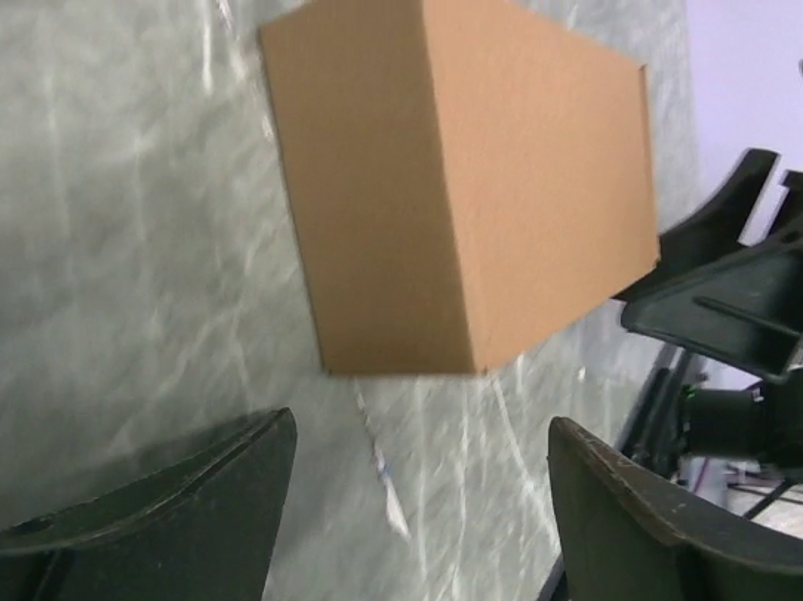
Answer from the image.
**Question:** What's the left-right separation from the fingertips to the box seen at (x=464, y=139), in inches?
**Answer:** 0.4 inches to the right, roughly.

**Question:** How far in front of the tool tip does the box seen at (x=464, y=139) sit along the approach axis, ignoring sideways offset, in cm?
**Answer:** 4.4 centimeters along the approach axis.

